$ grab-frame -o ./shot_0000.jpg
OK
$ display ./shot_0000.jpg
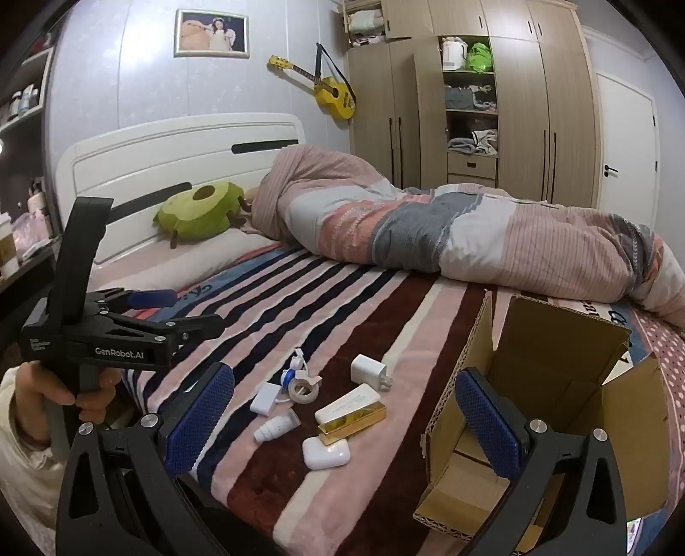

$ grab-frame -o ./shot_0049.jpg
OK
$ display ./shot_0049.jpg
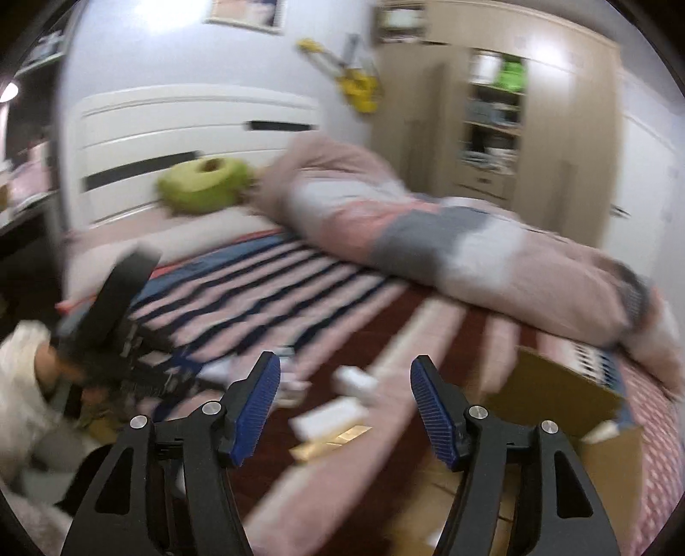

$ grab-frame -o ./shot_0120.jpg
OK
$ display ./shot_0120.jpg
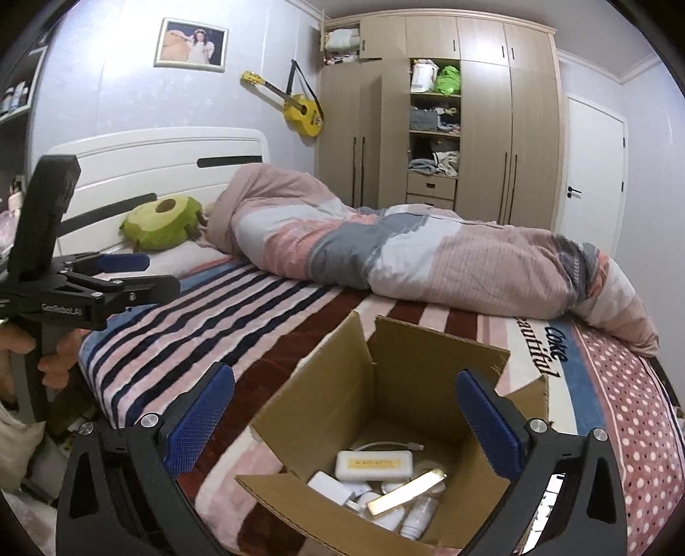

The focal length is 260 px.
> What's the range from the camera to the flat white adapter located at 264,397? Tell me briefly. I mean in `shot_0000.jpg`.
About 33.3 cm from the camera.
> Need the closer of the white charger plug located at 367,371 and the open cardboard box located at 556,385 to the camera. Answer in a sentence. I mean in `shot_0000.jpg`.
It's the open cardboard box.
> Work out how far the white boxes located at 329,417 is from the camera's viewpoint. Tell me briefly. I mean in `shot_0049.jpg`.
Maybe 29.8 cm.
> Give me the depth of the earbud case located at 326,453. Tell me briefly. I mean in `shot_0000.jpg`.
Maybe 25.4 cm.
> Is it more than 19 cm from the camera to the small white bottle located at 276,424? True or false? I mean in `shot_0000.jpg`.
true
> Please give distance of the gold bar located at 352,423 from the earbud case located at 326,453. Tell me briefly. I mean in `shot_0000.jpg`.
Roughly 4.9 cm in a straight line.
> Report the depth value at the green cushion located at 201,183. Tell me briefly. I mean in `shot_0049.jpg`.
Roughly 70.4 cm.
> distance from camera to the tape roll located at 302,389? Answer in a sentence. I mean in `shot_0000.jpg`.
The camera is 35.5 cm from the tape roll located at 302,389.
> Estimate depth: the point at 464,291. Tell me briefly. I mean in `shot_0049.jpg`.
Looks like 55.0 cm.
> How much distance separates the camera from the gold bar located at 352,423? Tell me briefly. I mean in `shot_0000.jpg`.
Close to 28.3 cm.
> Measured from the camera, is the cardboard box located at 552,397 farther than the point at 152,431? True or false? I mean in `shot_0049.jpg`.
true
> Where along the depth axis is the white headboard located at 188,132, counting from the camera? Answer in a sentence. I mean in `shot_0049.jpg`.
It's roughly 83.0 cm from the lens.
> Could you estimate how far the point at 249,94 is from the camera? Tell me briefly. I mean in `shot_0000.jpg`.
Depth: 118.2 cm.
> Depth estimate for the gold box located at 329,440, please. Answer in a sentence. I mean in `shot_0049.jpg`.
Its depth is about 27.2 cm.
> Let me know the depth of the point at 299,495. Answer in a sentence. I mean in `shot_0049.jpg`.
The camera is 21.9 cm from the point at 299,495.
